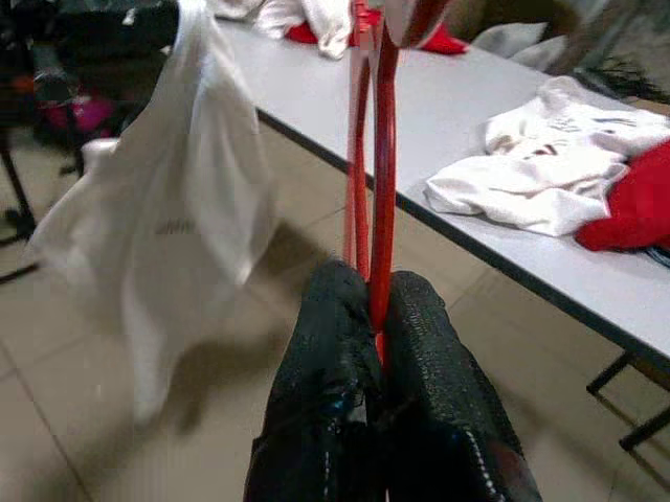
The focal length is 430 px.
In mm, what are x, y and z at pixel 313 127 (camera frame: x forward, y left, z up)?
(483, 26, 140)

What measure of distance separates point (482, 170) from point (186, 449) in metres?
0.809

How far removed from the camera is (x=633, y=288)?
35.4cm

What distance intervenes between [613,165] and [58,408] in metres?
1.073

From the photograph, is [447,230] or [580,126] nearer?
[447,230]

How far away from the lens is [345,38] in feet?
2.358

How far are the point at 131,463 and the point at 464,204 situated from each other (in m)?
0.838

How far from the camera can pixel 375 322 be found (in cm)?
7.9

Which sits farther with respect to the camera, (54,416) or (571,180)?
(54,416)

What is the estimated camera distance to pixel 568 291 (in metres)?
0.337

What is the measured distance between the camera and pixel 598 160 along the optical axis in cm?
44.4

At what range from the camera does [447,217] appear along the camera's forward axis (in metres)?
0.391

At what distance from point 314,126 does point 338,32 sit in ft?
1.103

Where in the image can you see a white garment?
(178, 200)

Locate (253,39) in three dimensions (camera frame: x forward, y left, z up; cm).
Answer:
(69.9, 13.7, 35.0)

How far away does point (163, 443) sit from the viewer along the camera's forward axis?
0.873 meters

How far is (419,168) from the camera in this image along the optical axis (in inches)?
17.68

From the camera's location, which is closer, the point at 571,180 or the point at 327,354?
the point at 327,354
